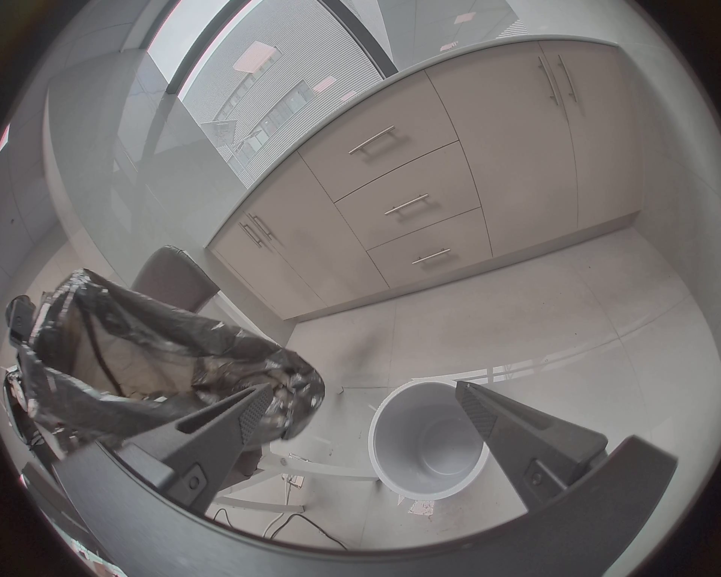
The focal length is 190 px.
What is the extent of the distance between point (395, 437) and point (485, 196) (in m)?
0.73

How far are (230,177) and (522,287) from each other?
1.80 meters

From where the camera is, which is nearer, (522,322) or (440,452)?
(440,452)

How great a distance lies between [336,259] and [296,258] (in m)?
0.20

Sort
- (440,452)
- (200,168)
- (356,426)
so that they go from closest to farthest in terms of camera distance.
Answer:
(440,452)
(356,426)
(200,168)

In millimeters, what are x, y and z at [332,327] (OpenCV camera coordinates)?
(-158, 216, 1100)

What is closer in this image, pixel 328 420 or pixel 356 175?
pixel 356 175

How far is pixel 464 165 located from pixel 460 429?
29.60 inches

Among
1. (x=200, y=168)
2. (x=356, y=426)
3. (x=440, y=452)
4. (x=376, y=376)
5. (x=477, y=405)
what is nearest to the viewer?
(x=477, y=405)

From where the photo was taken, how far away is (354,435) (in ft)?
1.92

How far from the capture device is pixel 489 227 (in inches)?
22.94

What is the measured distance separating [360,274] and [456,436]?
68.8 centimetres

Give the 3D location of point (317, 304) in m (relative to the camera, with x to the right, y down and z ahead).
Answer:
(-0.239, 0.082, 1.058)

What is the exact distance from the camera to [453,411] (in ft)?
1.42

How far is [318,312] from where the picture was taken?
3.947 ft

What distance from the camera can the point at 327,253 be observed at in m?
0.80

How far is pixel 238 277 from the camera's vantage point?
1035mm

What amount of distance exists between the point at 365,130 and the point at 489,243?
1.844ft

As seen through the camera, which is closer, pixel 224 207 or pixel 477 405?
pixel 477 405

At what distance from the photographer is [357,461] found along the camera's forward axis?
50.6 cm

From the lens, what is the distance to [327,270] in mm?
870

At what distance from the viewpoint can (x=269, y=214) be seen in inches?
28.32

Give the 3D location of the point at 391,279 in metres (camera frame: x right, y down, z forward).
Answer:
(0.136, -0.043, 0.835)
